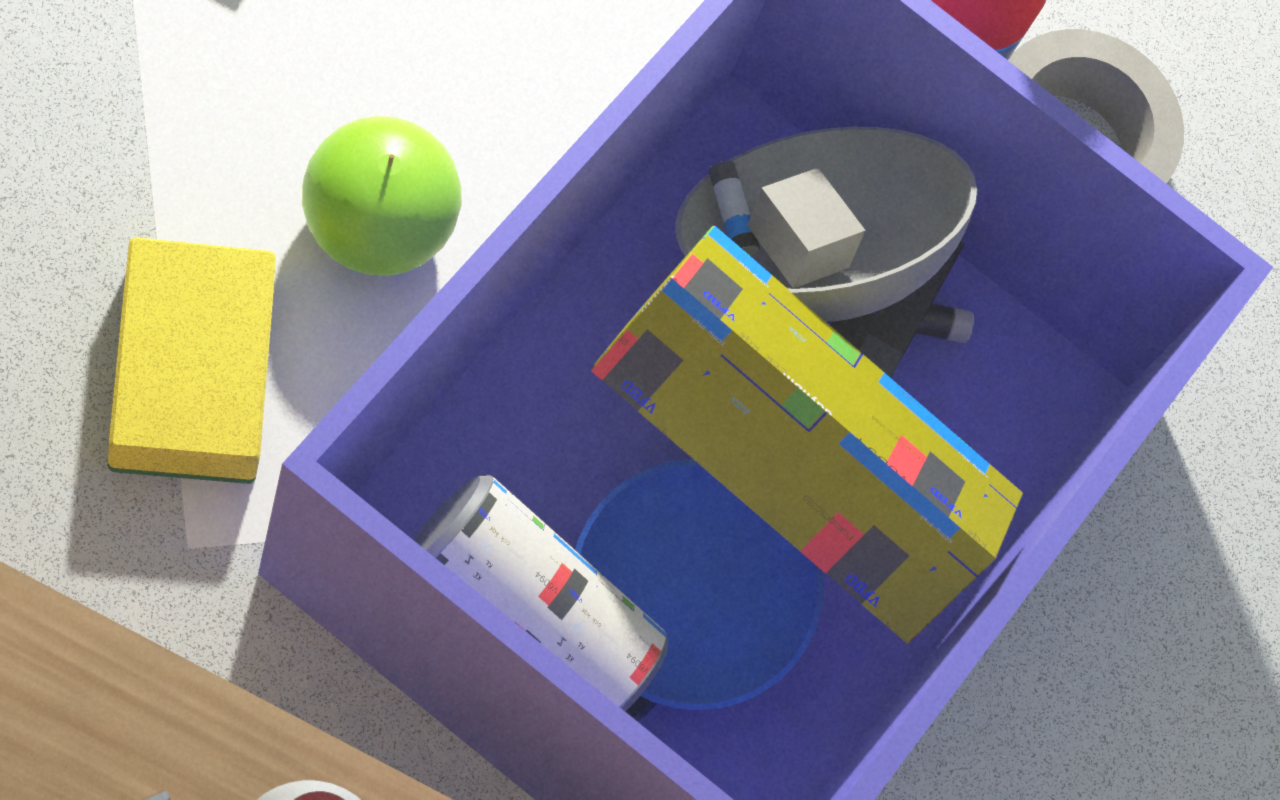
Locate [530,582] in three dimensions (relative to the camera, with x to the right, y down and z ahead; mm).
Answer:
(-51, 85, 1322)

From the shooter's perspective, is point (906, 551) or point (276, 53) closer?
point (906, 551)

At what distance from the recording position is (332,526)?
4.244 feet

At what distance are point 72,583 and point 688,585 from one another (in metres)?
0.307

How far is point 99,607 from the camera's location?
1.407 metres

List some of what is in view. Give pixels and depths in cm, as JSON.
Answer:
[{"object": "can", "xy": [545, 588], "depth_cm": 132.4}, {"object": "battery", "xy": [733, 206], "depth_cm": 146.6}]

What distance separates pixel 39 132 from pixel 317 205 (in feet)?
0.534

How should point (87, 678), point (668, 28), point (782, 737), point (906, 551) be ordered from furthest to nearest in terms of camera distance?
point (668, 28)
point (782, 737)
point (906, 551)
point (87, 678)

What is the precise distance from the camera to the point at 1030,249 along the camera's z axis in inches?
59.55

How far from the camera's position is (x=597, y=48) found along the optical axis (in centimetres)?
156.9

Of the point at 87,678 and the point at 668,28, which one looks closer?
the point at 87,678

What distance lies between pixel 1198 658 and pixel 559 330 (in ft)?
1.250

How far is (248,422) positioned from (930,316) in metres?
0.372

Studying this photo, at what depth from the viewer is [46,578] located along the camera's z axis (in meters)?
1.407

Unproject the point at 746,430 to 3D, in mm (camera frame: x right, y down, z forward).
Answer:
(50, 14, 1338)

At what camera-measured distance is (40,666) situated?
3.742 ft

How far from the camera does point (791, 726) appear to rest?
4.757 ft

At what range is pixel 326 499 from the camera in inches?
50.00
